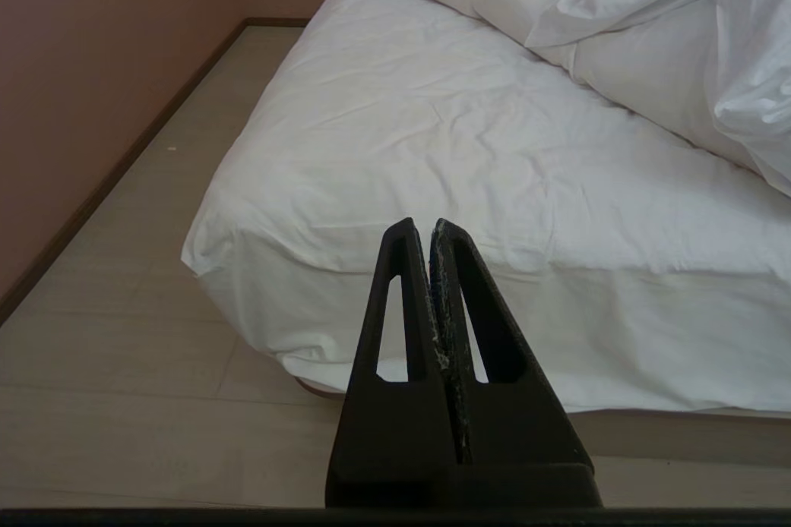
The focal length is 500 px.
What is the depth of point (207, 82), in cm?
200.2
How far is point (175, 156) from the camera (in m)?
1.623
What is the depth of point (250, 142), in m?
0.638
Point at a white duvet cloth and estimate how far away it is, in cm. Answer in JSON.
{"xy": [690, 288], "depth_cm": 52.5}
